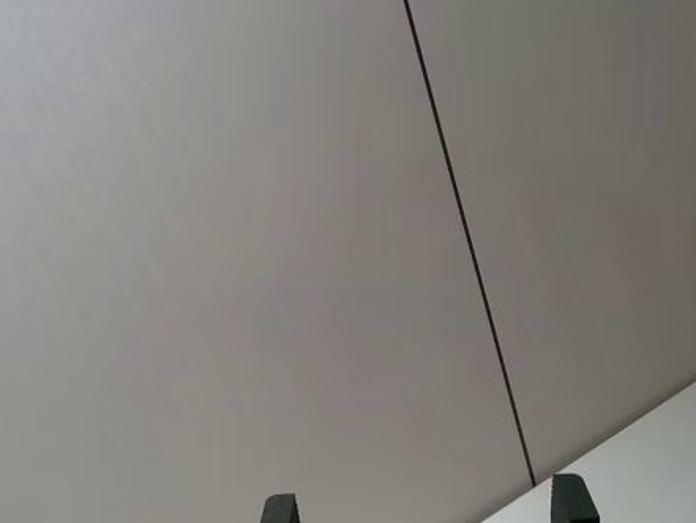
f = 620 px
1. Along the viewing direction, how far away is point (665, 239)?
~63.2 centimetres
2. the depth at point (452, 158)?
~52.8 centimetres
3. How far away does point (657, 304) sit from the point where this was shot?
~64.0 centimetres
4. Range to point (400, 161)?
~51.1 centimetres
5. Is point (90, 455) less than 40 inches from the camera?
yes
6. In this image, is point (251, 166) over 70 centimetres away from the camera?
no
